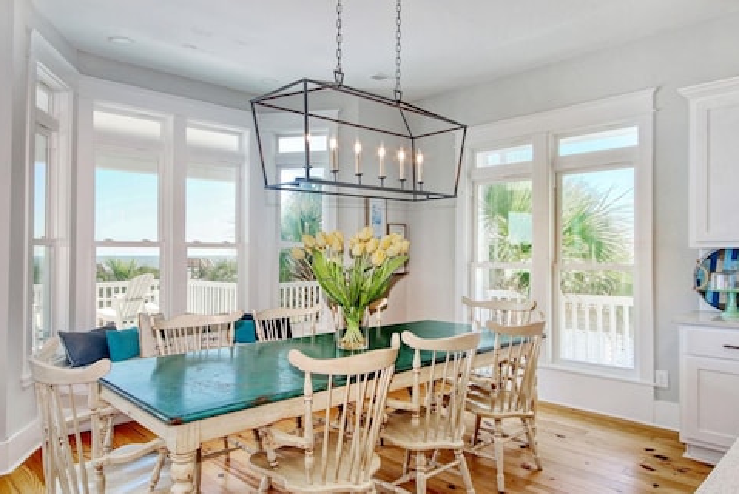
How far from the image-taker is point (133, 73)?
14.4ft

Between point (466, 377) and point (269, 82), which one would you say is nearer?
point (466, 377)

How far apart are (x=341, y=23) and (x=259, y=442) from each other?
9.04ft

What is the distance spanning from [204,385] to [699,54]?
3934mm

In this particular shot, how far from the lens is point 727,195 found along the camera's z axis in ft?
11.2

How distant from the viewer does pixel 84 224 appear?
13.5 feet

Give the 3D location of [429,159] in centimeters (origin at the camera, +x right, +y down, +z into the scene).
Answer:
(63, -93, 557)

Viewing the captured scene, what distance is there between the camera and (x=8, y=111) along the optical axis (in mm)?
3059

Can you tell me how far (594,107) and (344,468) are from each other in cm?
353

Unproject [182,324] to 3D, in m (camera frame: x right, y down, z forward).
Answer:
(-1.04, 0.43, 2.94)

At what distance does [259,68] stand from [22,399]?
3.09 metres

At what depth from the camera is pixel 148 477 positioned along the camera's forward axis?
2.04 m

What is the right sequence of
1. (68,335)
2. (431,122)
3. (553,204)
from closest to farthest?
(68,335) < (553,204) < (431,122)

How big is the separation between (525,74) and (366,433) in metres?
3.77

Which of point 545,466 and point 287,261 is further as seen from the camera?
point 287,261

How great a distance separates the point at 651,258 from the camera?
404 centimetres

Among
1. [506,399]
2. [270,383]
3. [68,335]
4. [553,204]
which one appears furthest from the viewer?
[553,204]

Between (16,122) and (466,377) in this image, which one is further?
(16,122)

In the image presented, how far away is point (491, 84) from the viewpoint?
500 centimetres

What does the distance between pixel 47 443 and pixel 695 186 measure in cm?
384

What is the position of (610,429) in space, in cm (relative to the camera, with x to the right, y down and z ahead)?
(173, 131, 397)

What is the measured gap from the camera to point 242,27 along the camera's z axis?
3.70 m

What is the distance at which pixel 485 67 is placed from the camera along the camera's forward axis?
182 inches
